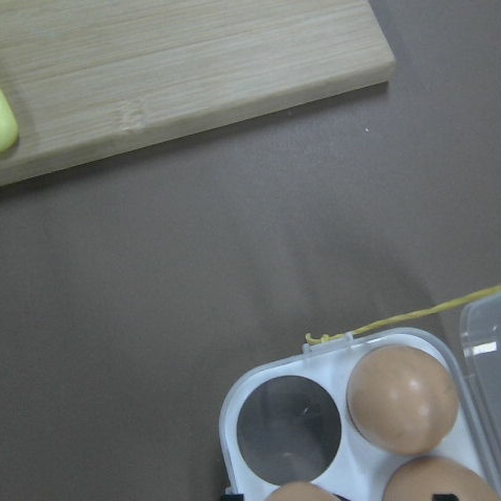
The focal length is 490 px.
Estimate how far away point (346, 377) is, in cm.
20.3
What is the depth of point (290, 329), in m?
0.236
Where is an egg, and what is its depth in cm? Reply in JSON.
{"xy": [402, 399], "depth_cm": 17.7}
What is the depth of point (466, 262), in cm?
25.6
